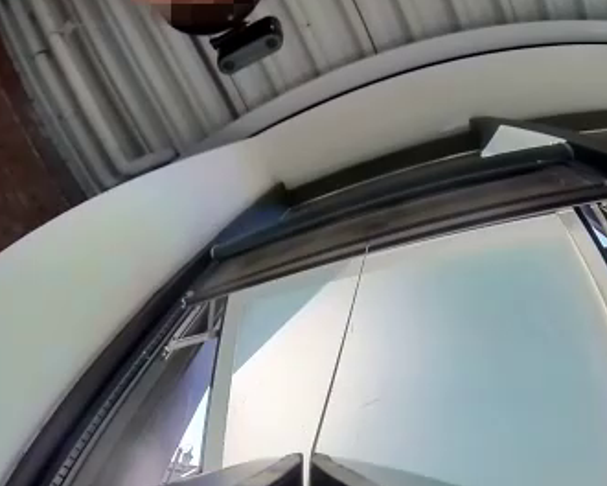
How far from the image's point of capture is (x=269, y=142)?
1.323 metres

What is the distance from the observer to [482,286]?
46.1 centimetres

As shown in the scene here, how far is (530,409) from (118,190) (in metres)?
0.877

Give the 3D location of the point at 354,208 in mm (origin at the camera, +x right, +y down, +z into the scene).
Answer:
(103, -72, 582)

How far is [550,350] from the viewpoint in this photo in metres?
0.331

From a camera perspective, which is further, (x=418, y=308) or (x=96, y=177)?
(x=96, y=177)

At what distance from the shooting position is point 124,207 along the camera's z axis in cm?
57.8

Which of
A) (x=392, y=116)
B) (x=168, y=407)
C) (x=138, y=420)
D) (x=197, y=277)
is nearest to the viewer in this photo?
(x=138, y=420)

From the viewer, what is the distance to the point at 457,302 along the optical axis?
463mm

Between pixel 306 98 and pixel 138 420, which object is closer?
pixel 138 420

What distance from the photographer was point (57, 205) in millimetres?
1383

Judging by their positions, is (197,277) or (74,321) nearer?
(74,321)

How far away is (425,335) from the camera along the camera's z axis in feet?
1.471

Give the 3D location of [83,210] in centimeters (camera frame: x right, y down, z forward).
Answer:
(-42.9, -8.6, 48.3)

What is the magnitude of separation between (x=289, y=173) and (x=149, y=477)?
1286 millimetres

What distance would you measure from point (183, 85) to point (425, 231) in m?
1.652

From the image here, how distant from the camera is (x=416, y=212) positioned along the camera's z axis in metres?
0.546

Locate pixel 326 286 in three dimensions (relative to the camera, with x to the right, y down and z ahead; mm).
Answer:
(52, 96, 626)

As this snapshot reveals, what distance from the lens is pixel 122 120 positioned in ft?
5.597

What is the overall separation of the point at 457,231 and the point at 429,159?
719mm

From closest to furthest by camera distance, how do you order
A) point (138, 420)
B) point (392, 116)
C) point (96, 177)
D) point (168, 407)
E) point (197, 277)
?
point (138, 420), point (168, 407), point (197, 277), point (392, 116), point (96, 177)

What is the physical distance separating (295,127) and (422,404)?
120.5cm

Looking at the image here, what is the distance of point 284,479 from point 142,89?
6.926ft
